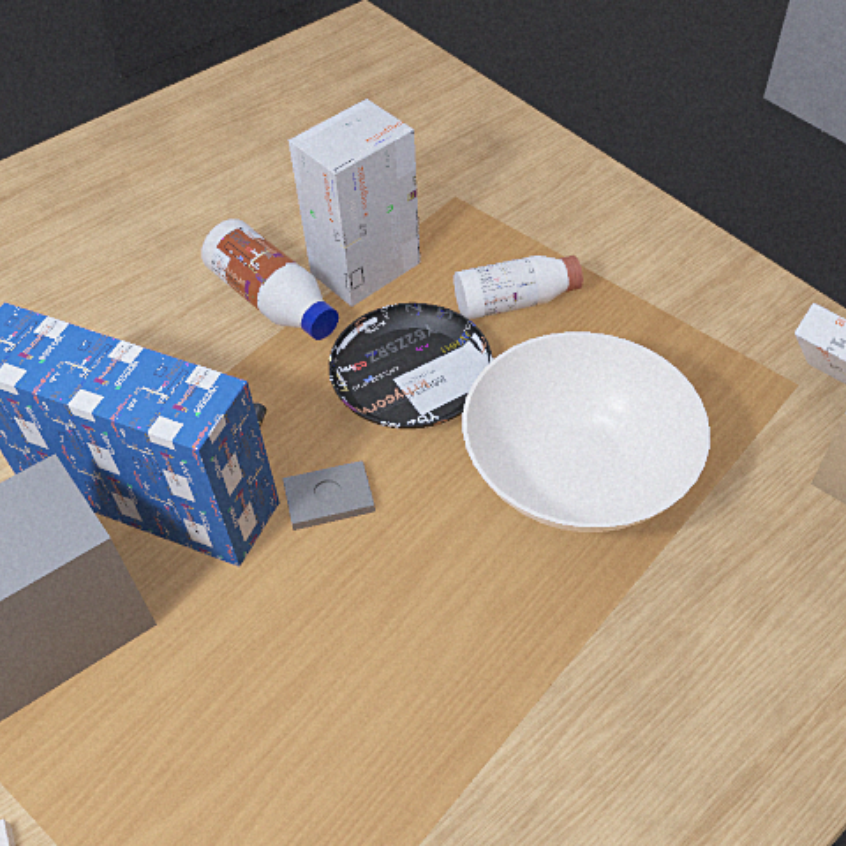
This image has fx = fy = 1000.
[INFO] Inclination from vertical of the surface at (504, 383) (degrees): 29
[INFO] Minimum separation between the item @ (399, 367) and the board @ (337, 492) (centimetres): 3.2
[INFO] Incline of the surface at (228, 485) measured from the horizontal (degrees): 90
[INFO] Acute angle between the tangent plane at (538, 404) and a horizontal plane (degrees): 41
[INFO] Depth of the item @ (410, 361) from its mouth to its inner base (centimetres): 1.6
